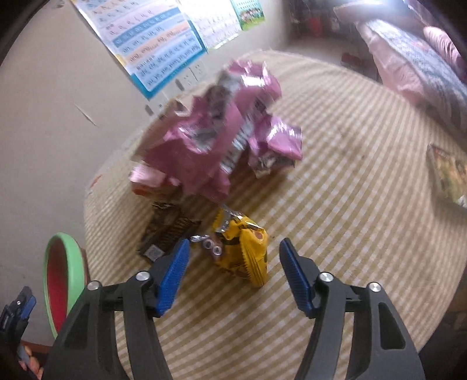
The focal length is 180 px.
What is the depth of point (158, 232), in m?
0.147
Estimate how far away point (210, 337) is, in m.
0.116
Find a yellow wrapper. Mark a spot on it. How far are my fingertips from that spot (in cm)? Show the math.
Where the fingertips would meet: at (235, 246), depth ≈ 12.9 cm
Yellow wrapper: at (244, 256), depth ≈ 10.1 cm
Ahead = object depth − fingertip depth = 10.1 − 12.9 = -2.8 cm
Right of the fingertips ≈ 0.5 cm
Down from the fingertips ≈ -0.2 cm
Distance = √(ahead² + right² + down²) = √((-2.8)² + 0.5² + (-0.2)²) = 2.9 cm
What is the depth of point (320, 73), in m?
0.218
